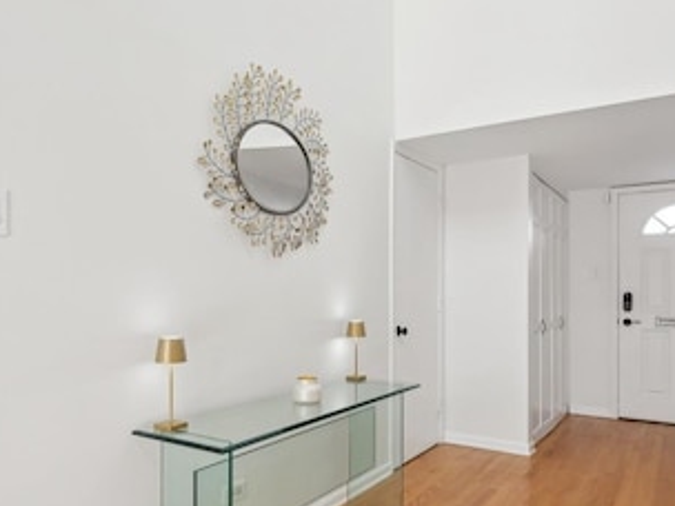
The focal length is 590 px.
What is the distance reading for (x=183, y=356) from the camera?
1984 millimetres

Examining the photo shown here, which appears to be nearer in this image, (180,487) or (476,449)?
(180,487)

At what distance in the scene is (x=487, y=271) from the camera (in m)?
4.49

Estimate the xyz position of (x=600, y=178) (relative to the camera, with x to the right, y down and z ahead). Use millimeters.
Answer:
(2275, -628, 5278)

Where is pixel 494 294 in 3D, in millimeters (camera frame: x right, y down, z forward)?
(1162, 320, 4449)

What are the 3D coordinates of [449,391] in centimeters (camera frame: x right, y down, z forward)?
(87, 110, 460)

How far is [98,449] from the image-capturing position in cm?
191

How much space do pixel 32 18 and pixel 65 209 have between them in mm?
582

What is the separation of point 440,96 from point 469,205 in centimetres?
109

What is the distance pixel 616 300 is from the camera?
18.4 feet

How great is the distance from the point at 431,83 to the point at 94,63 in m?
2.34

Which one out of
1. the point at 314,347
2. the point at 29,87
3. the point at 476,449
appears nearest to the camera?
the point at 29,87

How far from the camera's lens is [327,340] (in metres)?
3.18

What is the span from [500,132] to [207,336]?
7.58 feet

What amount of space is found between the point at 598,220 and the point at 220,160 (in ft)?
14.4

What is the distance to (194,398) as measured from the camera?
2.31 m

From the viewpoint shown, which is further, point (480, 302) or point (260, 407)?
point (480, 302)

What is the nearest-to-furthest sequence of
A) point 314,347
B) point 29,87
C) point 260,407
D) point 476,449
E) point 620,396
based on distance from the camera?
point 29,87 → point 260,407 → point 314,347 → point 476,449 → point 620,396

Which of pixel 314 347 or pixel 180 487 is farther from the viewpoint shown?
pixel 314 347

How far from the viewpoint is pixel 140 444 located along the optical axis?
2.06 metres

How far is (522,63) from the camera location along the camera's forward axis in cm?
350

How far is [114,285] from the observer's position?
2.00 metres

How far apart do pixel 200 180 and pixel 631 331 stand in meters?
4.63
